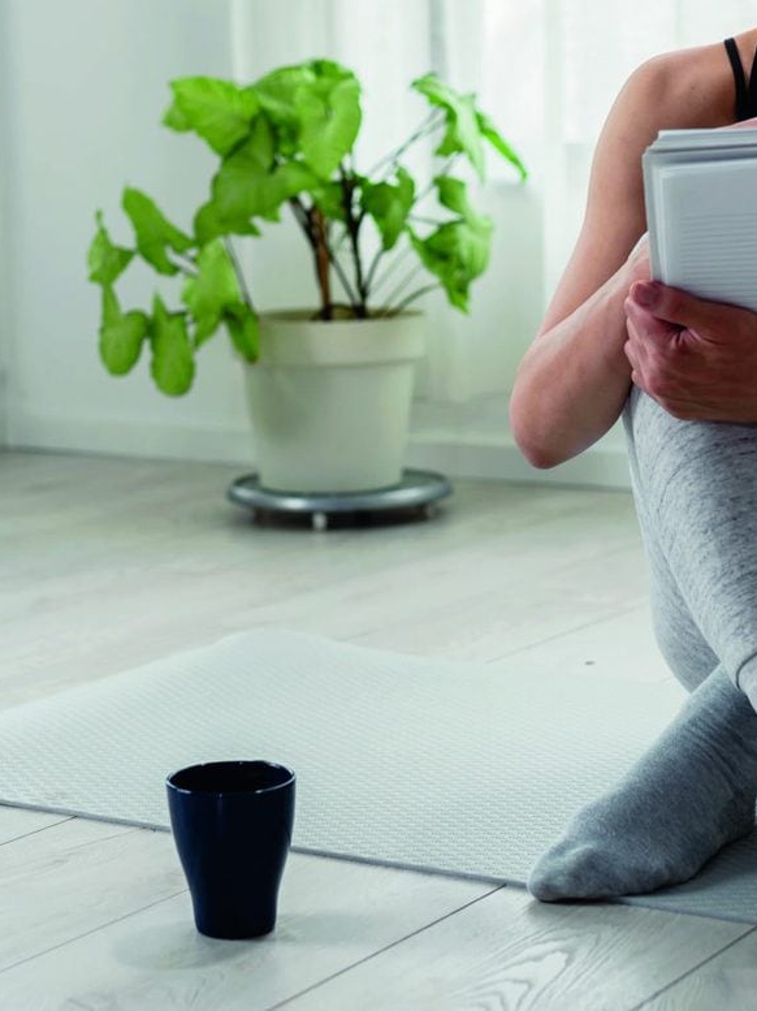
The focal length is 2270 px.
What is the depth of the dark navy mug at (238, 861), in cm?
127.6
